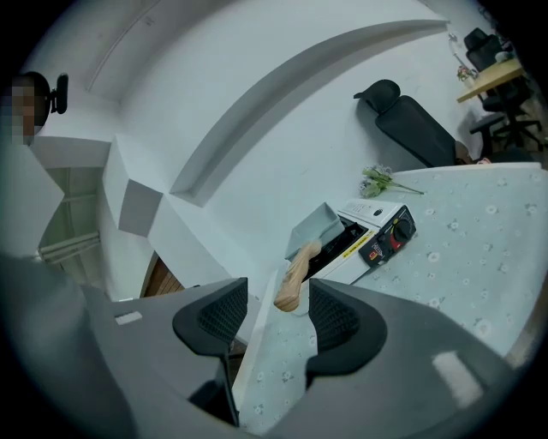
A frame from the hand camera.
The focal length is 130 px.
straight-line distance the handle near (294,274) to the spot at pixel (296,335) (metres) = 0.23
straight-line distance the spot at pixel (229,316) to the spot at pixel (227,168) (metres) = 0.72
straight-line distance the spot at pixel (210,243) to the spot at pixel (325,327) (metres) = 0.65
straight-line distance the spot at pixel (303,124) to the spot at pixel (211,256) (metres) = 0.79
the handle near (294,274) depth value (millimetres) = 136
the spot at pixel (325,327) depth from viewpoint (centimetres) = 8
